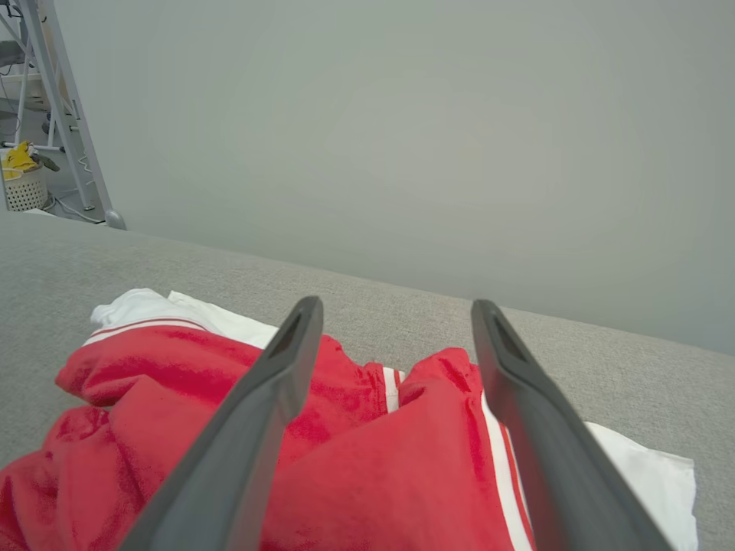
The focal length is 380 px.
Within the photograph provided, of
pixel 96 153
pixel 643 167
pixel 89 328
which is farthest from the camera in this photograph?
pixel 96 153

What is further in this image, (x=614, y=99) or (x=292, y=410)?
(x=614, y=99)

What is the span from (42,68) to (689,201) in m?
1.690

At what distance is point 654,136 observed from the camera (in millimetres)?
414

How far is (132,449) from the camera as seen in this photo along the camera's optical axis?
5.48 inches

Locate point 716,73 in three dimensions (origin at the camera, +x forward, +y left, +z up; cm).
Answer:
(36.5, -36.9, 21.5)

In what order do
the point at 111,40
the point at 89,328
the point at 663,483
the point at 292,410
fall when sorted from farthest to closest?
the point at 111,40 → the point at 89,328 → the point at 663,483 → the point at 292,410

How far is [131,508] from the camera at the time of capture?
0.134 meters

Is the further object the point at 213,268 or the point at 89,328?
the point at 213,268

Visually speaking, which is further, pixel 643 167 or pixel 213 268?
pixel 643 167

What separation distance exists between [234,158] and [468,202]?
0.385m

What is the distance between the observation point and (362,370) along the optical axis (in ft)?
0.867

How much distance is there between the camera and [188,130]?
62.6cm

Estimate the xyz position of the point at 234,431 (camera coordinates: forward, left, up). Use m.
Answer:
(0.067, 0.024, -0.028)

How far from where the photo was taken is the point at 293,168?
59.5cm

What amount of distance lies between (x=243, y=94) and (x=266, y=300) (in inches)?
14.70

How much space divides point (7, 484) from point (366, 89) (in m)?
0.502

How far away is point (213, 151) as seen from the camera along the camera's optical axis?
0.629 metres

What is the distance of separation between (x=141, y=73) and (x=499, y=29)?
0.549 meters

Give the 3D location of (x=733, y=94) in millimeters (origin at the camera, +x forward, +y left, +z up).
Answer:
(369, -393, 195)

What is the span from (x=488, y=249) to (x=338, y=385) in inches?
15.19

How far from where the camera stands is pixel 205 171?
656 mm

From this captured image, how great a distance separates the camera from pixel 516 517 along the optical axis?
19.0 cm
